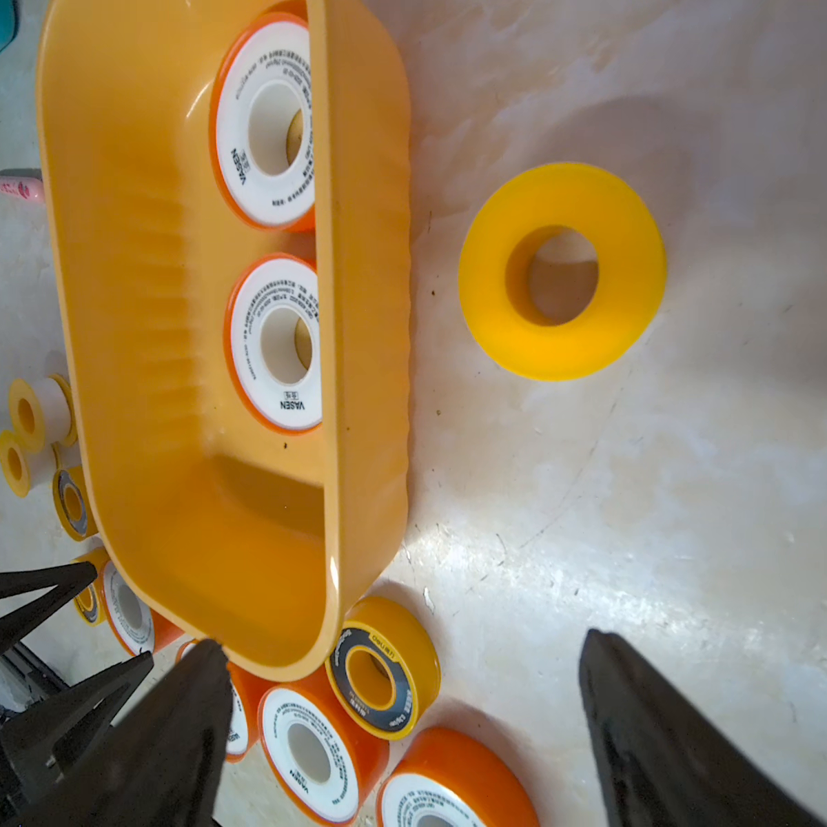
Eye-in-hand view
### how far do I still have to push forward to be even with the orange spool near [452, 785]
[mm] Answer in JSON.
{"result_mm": 45}

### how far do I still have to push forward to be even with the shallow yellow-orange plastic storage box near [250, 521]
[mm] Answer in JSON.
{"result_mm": 143}

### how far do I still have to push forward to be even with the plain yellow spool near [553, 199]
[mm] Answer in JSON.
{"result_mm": 80}

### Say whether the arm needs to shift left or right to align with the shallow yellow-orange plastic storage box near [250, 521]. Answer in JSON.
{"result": "left"}

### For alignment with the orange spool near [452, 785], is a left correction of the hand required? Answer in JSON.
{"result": false}

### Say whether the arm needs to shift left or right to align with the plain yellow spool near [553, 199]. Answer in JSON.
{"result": "right"}

